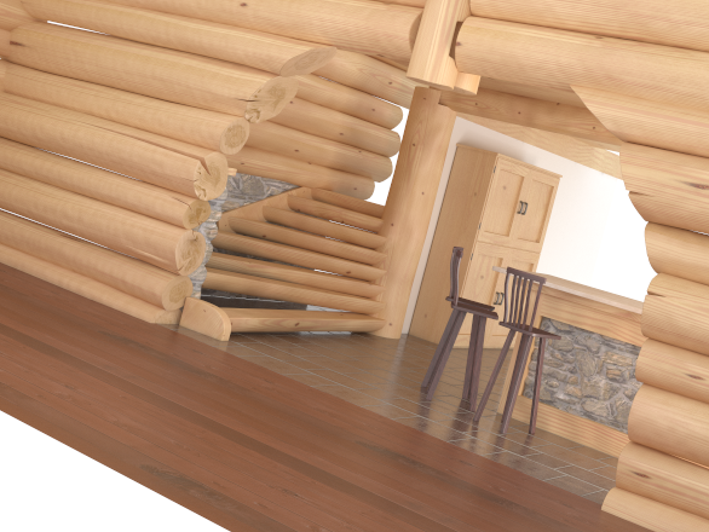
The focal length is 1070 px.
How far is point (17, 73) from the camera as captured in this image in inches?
450

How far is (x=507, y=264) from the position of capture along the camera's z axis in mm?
13518

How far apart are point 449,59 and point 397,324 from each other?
481 cm

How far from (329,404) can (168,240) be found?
2.43 m

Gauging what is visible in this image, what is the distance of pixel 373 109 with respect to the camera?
13471 mm

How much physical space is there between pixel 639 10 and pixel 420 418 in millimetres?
3580

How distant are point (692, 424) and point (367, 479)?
2.16 m

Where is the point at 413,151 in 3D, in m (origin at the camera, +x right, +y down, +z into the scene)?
(0.68, -1.32, 12.31)

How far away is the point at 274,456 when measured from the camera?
6577 mm

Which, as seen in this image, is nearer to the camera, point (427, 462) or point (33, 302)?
point (427, 462)

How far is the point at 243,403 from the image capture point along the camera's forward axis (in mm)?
7704

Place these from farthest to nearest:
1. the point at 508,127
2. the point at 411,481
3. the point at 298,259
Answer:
the point at 508,127 > the point at 298,259 > the point at 411,481

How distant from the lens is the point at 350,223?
12.6 metres

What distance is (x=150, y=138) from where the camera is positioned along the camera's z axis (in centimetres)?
1010

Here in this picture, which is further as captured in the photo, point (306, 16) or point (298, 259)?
point (298, 259)

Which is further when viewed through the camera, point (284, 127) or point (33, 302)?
point (284, 127)

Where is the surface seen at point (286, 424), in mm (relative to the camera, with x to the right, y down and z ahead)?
(-453, 1067, 7387)

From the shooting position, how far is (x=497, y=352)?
44.4 feet

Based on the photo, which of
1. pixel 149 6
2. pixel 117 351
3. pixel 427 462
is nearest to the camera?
pixel 427 462

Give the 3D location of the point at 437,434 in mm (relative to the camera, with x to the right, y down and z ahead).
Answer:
(631, 1272, 8183)

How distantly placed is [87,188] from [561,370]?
481 centimetres

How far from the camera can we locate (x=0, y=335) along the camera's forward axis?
26.1 feet

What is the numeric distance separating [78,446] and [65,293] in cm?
458
